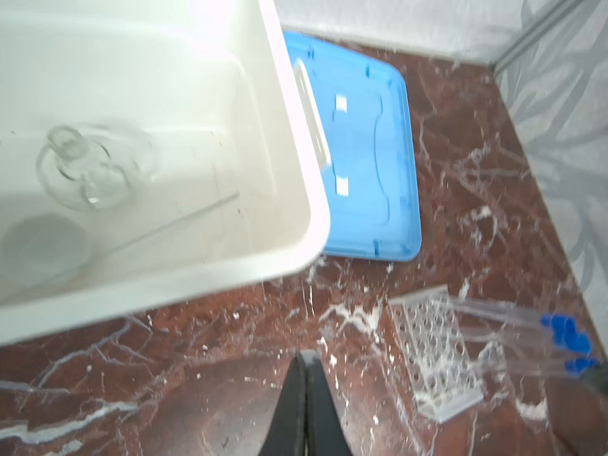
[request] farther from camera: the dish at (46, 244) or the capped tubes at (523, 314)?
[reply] The capped tubes is more distant.
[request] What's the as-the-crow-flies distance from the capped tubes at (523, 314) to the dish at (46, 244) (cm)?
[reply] That's roughly 64.0 cm.
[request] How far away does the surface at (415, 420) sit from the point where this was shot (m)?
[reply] The surface at (415, 420) sits about 0.320 m away.
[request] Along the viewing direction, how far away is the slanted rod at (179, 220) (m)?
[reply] I'd say 0.300 m.
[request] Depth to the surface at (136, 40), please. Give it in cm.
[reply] It's roughly 22.9 cm from the lens.
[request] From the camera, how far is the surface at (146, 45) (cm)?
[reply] Roughly 23.4 cm from the viewpoint.
